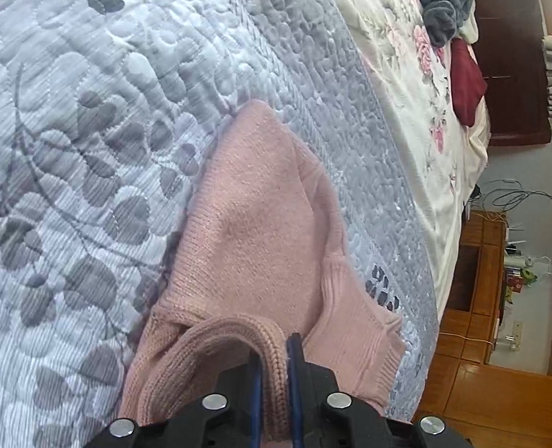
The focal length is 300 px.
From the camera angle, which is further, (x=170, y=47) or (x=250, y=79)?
(x=250, y=79)

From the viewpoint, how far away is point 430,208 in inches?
24.15

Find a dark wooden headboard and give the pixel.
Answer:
(516, 29)

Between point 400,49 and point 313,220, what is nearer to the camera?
point 313,220

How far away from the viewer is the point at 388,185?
47.1cm

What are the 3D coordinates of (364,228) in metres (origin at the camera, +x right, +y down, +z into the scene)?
(0.125, 0.004, 0.416)

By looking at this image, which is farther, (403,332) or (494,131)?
(494,131)

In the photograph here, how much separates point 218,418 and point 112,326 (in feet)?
0.314

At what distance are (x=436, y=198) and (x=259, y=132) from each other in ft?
2.119

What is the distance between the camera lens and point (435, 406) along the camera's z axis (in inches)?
53.39

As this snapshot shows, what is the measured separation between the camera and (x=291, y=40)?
10.23 inches

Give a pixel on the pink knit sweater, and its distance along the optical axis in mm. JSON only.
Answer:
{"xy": [265, 245], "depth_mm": 218}

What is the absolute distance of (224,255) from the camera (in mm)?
184

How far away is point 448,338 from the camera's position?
1.604 metres

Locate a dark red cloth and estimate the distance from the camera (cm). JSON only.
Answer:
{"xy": [467, 78], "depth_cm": 91.8}

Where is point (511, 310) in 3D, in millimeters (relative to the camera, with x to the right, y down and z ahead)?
(2032, 655, 1942)

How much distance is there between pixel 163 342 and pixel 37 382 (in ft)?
0.247

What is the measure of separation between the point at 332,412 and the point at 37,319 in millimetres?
132

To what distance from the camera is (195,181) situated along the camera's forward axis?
187 millimetres

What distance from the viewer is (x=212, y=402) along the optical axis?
7.2 cm

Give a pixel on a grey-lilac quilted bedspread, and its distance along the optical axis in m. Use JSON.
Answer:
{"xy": [43, 167], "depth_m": 0.107}
